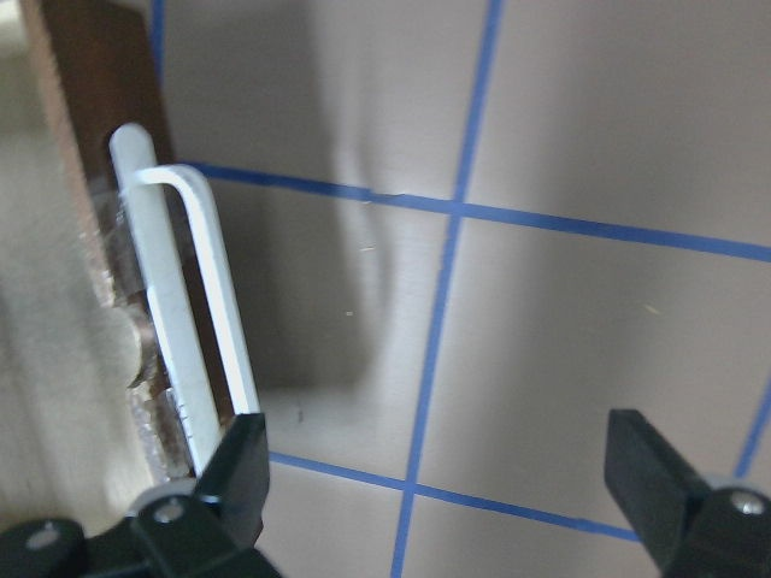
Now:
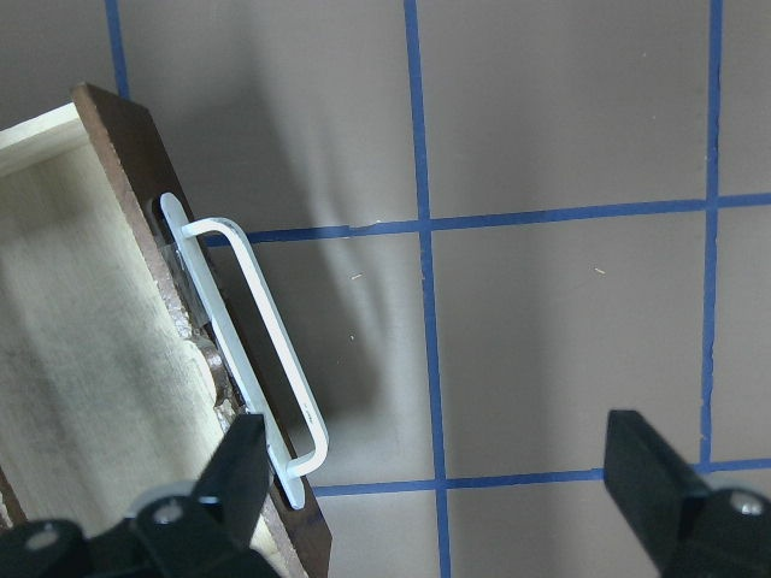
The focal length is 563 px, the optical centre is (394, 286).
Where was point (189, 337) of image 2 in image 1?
[111, 306]
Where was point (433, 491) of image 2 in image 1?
[400, 492]
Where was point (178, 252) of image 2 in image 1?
[123, 202]
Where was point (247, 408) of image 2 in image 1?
[173, 392]
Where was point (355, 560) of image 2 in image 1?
[307, 534]
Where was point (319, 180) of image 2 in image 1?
[347, 128]
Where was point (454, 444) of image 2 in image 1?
[434, 453]
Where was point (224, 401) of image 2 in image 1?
[142, 383]
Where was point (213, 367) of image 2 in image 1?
[138, 342]
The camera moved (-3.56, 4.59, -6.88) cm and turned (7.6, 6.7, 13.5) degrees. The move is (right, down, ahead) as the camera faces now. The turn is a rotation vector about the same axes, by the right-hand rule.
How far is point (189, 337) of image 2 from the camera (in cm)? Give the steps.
Match in image 1: (111, 306)
Lens distortion: small
Corrected for the turn = (111, 306) rotated by (-7.6, -6.7, -13.5) degrees = (39, 465)
Parallax in x = 39 − 189 = -150 px
Pixels from centre = 39 − 394 = -355 px
Depth = (focal length × move right − pixels from centre × move ahead) ÷ parallax = (563 × (-3.56) − (-355) × (-6.88)) ÷ (-150) = (-2004.28 − 2442.4) ÷ (-150) = -4446.68 ÷ (-150) = 29.6 cm
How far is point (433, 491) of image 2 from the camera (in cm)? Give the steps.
Match in image 1: (400, 492)
Lens distortion: small
Corrected for the turn = (400, 492) rotated by (-7.6, -6.7, -13.5) degrees = (393, 581)
Parallax in y = 581 − 491 = 90 px
Pixels from centre = 581 − 286 = 295 px
Depth = (focal length × move down − pixels from centre × move ahead) ÷ parallax = (563 × 4.59 − 295 × (-6.88)) ÷ 90 = (2584.17 − (-2029.6)) ÷ 90 = 4613.77 ÷ 90 = 51.3 cm
